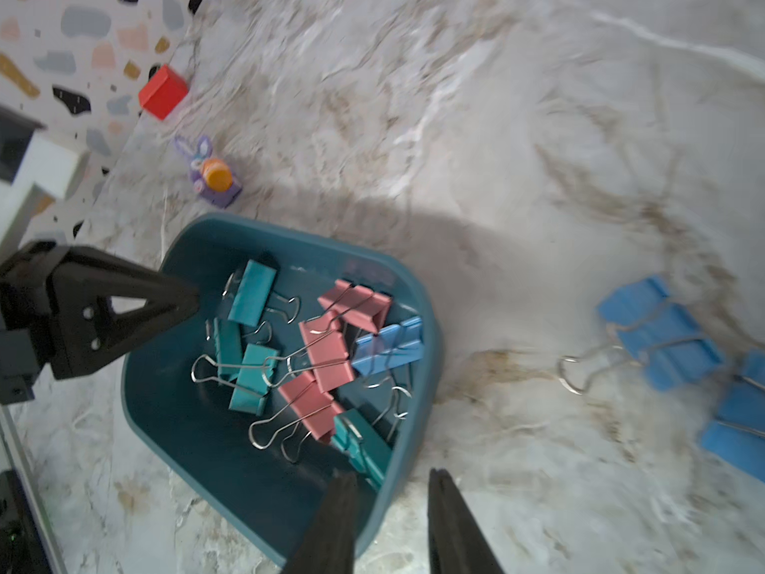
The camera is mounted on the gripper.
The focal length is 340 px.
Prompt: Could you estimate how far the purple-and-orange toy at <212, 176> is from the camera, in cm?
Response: approximately 33.0cm

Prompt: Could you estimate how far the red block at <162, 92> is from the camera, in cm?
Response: approximately 44.4cm

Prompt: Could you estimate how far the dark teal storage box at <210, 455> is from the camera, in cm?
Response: approximately 24.4cm

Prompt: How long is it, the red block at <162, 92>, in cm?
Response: approximately 6.4cm

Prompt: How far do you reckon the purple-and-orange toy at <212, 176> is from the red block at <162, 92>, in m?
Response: approximately 0.223m

